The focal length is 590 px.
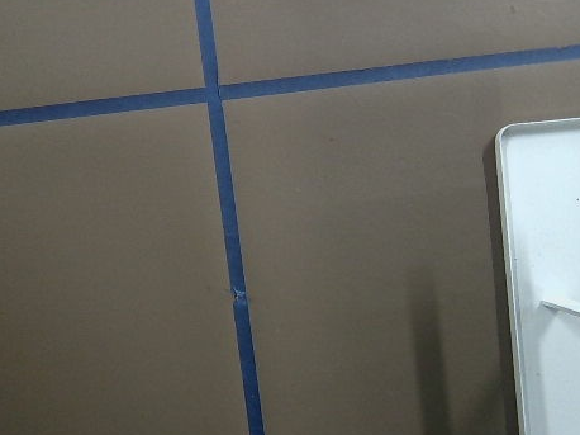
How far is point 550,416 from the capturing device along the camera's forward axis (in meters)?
0.402

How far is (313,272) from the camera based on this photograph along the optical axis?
39.4 centimetres

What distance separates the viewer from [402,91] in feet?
1.303

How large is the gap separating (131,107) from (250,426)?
226 millimetres

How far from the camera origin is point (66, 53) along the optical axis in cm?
38.5

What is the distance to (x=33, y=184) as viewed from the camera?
0.384m

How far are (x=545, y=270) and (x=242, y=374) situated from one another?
8.52 inches

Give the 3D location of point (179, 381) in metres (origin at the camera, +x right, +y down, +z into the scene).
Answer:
(-0.074, 0.109, 0.389)

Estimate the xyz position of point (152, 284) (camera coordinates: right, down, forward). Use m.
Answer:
(-0.091, 0.045, 0.388)

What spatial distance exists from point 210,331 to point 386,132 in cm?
17.7

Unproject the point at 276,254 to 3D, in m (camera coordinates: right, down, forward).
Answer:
(-0.009, 0.025, 0.393)

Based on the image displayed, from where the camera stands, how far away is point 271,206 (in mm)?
393

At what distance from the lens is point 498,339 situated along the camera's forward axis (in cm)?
40.1

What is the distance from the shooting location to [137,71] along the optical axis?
38.7 centimetres

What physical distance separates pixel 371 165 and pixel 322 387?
0.153m

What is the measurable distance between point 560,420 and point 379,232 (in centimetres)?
17.9

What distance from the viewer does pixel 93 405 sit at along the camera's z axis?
38.6 centimetres

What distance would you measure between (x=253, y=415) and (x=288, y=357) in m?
0.045
